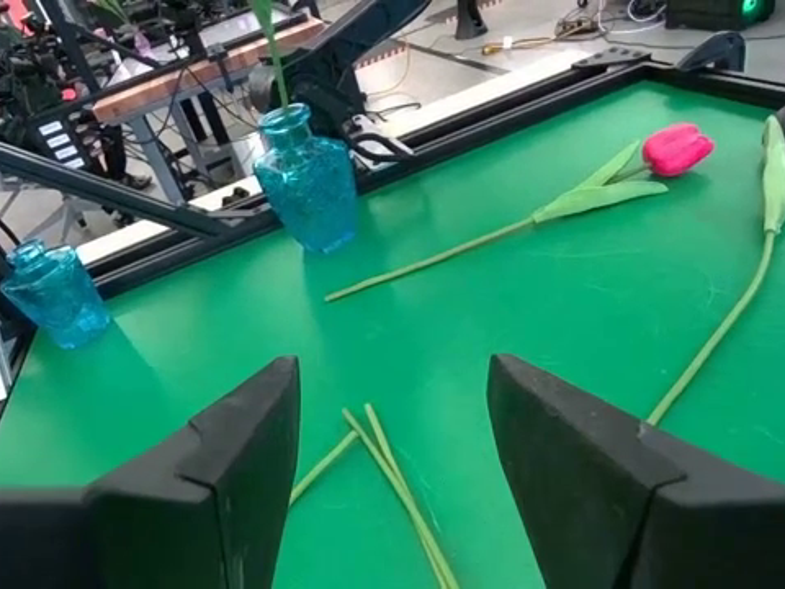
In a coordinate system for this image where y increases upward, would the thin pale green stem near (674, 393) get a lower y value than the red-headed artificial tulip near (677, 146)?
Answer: yes
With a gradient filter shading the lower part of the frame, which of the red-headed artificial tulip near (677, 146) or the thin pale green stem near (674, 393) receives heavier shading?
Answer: the thin pale green stem
